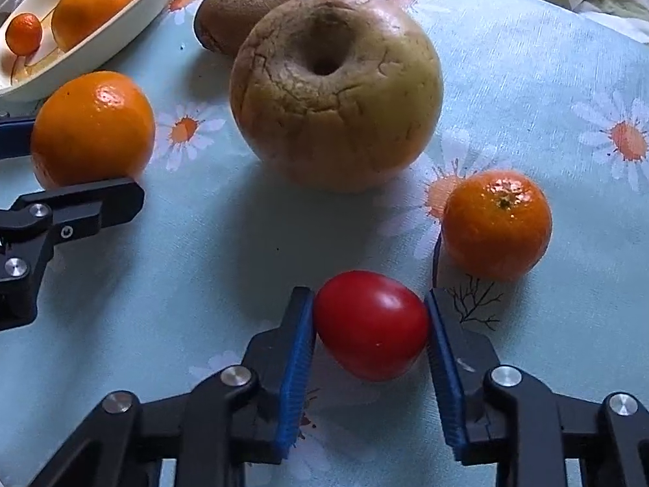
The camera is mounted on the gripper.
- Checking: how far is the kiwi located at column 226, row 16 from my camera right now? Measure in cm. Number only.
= 17.2
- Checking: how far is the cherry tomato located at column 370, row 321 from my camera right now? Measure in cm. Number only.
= 10.2
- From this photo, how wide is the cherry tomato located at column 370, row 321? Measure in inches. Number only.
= 1.3
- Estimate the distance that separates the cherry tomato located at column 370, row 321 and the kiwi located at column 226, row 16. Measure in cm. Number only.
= 15.6
